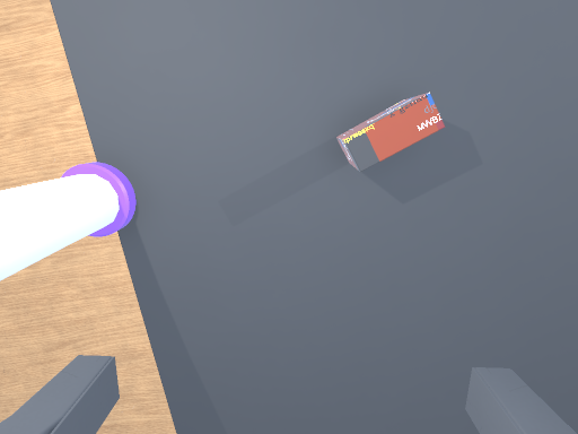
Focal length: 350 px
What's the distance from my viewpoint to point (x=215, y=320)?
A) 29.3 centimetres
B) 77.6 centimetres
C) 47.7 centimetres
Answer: C
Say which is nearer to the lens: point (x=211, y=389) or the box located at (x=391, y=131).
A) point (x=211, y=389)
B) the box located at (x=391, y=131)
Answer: B
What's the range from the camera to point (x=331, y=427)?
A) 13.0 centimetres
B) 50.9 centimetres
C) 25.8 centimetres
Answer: B
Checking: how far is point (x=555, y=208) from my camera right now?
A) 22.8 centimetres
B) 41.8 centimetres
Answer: B
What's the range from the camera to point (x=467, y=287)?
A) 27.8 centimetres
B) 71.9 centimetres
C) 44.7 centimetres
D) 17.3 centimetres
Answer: C
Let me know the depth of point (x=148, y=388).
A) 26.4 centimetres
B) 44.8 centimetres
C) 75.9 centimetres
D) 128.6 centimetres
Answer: D
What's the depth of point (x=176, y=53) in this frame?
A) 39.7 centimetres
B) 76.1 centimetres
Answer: A
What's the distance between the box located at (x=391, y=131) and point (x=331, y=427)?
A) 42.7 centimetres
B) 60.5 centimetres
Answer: A
